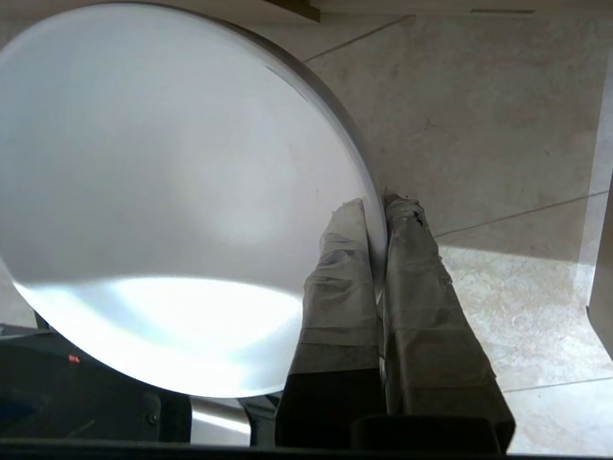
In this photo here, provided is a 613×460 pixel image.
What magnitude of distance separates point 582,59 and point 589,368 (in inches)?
20.07

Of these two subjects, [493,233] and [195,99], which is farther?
[493,233]

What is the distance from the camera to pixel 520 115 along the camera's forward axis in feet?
1.909

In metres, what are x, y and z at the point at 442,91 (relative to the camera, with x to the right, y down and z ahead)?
(0.206, -0.209, 0.607)

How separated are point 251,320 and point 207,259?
2.7cm

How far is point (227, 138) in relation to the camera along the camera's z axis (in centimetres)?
13.8

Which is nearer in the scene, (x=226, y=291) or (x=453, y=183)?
(x=226, y=291)

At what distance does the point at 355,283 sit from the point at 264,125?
0.216ft

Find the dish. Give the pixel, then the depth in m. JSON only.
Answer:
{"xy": [141, 192], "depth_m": 0.143}

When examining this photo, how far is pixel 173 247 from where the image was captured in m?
0.149

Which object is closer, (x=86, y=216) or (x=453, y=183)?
(x=86, y=216)

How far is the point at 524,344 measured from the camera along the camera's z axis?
693 millimetres

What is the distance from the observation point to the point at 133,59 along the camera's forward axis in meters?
0.111

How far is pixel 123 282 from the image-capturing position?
0.144 metres

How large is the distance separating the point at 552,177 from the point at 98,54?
64.5cm

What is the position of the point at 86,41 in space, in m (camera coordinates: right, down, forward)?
(-0.051, -0.044, 0.101)

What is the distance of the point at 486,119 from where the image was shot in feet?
1.963

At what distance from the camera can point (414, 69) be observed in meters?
0.611
